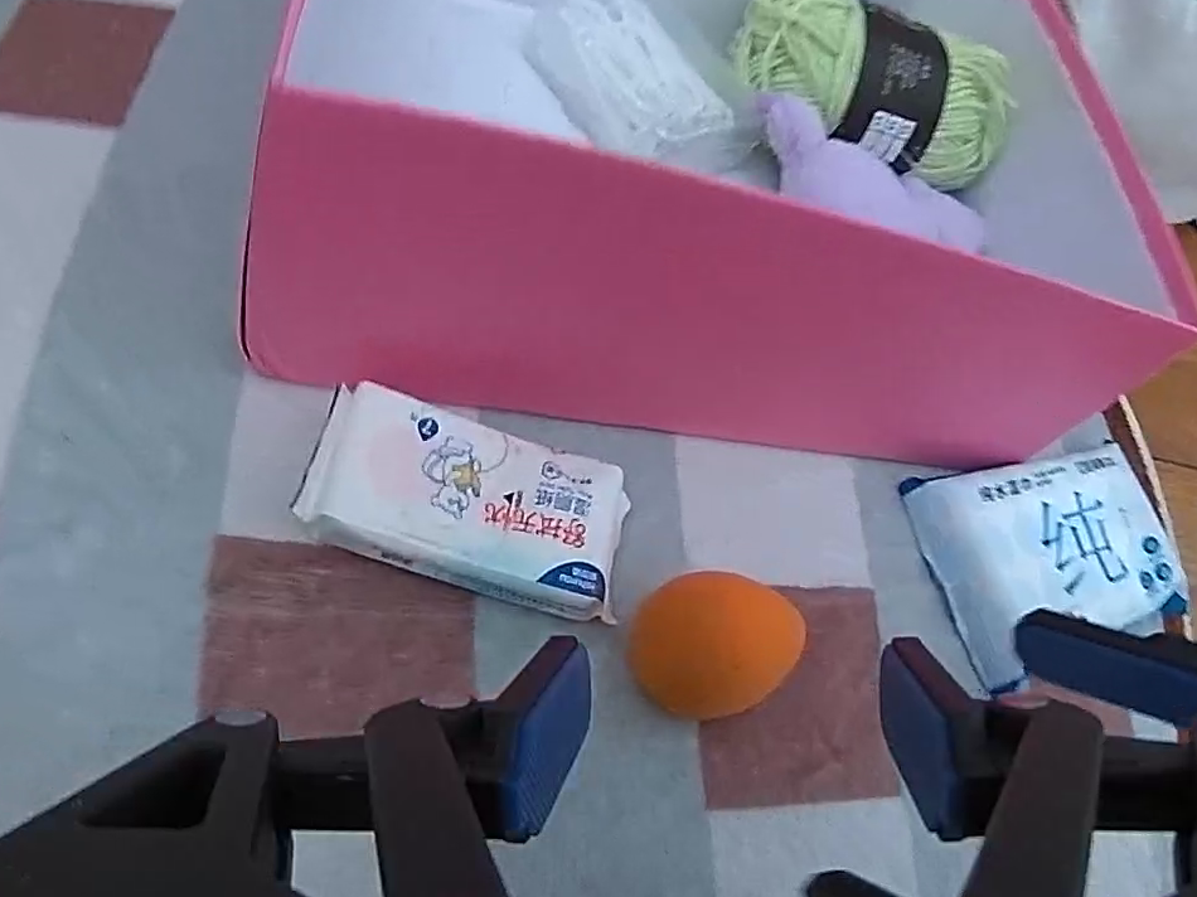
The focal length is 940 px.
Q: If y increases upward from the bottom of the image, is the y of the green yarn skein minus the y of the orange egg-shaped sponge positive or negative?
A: Positive.
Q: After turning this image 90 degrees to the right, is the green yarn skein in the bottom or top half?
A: Bottom.
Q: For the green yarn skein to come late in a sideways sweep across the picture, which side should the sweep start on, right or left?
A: Left.
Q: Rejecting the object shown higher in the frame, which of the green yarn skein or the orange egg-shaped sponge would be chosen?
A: The orange egg-shaped sponge.
